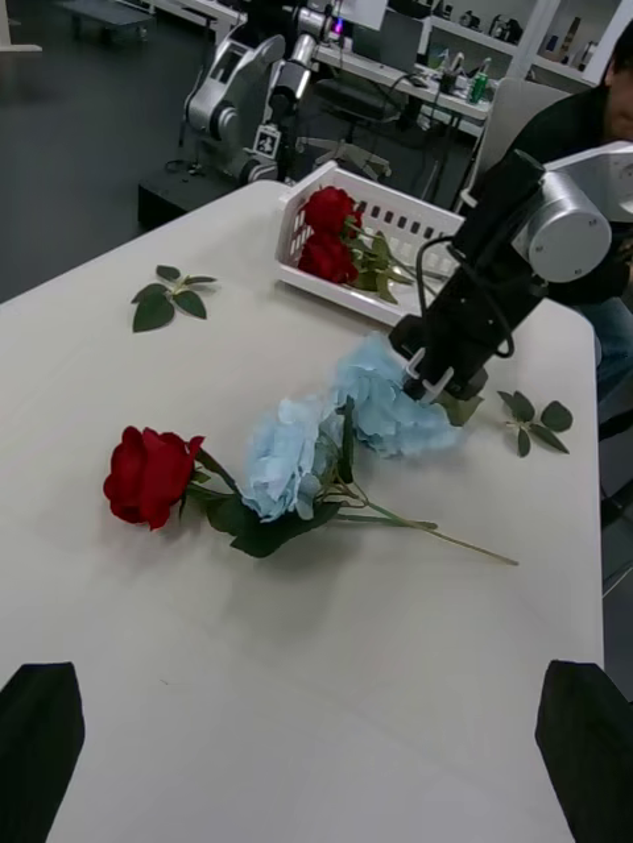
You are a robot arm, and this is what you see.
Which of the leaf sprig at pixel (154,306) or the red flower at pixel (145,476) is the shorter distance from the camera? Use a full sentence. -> Of the leaf sprig at pixel (154,306) and the red flower at pixel (145,476), the one in front from the camera's view is the red flower.
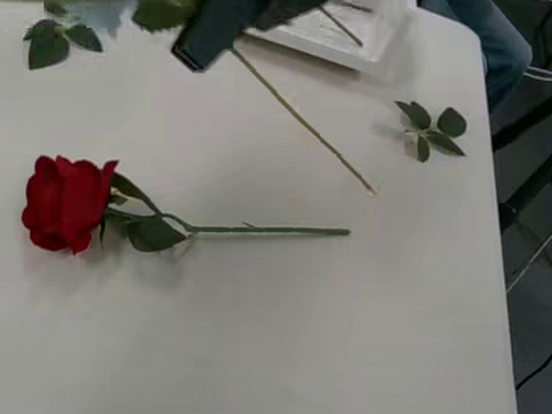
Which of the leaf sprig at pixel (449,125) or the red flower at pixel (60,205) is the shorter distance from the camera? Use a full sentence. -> Of the leaf sprig at pixel (449,125) and the red flower at pixel (60,205), the one in front from the camera's view is the red flower.
